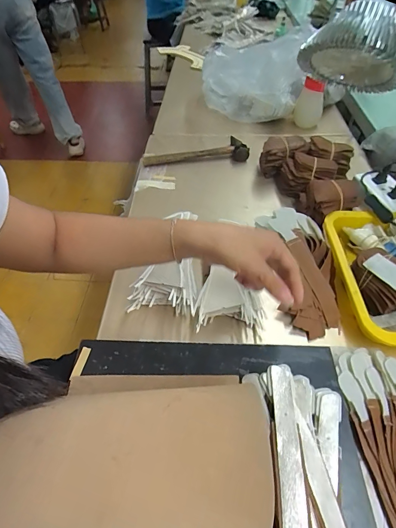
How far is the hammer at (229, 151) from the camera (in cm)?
74.5
